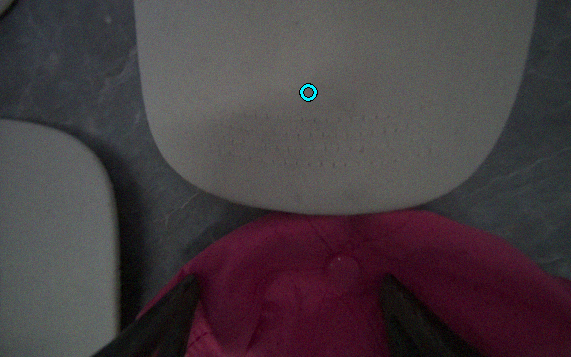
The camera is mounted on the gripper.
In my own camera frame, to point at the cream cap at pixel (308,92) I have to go up.
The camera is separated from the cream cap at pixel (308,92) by 9 cm.
